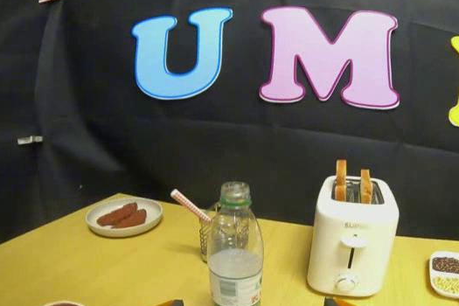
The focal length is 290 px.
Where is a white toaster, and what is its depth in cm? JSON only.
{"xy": [356, 226], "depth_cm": 35.6}
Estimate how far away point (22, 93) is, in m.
0.79
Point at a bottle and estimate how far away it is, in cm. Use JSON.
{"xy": [235, 244], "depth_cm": 25.3}
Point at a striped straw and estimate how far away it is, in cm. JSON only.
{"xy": [177, 196], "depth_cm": 43.4}
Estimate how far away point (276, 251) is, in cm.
52.7
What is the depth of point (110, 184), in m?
0.96
